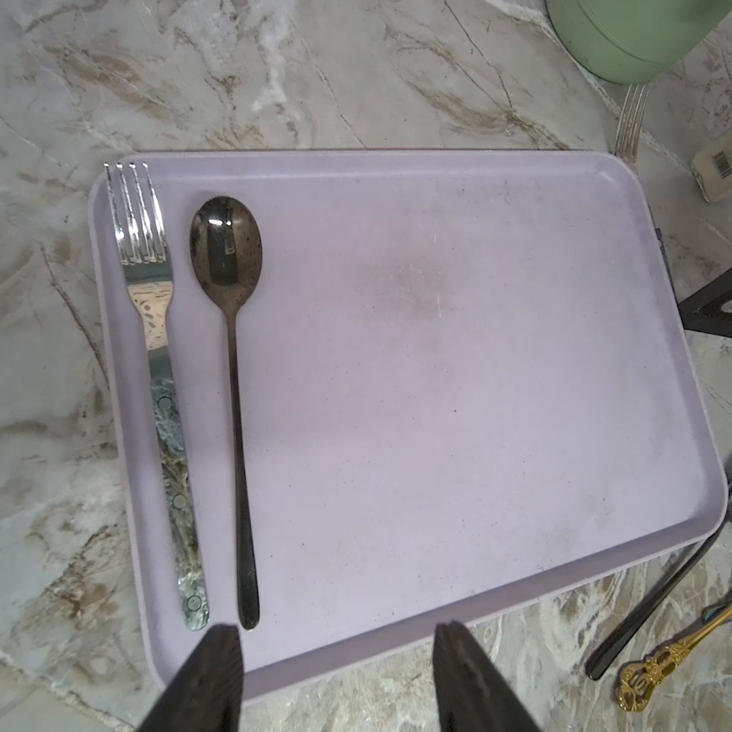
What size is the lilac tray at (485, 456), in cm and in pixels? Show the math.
True size ~ 27.1 cm
Opposite edges: (399, 151), (479, 619)
Apparent size = sqrt((479 - 399)**2 + (619 - 151)**2) = 475 px
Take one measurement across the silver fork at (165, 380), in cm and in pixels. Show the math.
True size ~ 22.3 cm
Opposite edges: (127, 164), (208, 614)
Apparent size = sqrt((208 - 127)**2 + (614 - 164)**2) = 457 px
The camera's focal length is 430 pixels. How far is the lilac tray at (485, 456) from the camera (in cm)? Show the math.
Distance from the camera = focal length * true size / apparent size = 430 * 27.1 / 475 = 24.5 cm
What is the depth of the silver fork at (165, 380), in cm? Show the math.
Distance from the camera = focal length * true size / apparent size = 430 * 22.3 / 457 = 21.0 cm
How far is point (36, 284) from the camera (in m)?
0.216
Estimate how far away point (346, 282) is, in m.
0.256
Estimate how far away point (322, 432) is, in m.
0.238
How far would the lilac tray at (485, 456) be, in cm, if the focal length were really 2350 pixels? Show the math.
Distance from the camera = focal length * true size / apparent size = 2350 * 27.1 / 475 = 134.1 cm
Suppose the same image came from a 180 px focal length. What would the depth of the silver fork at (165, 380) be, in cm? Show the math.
Distance from the camera = focal length * true size / apparent size = 180 * 22.3 / 457 = 8.8 cm
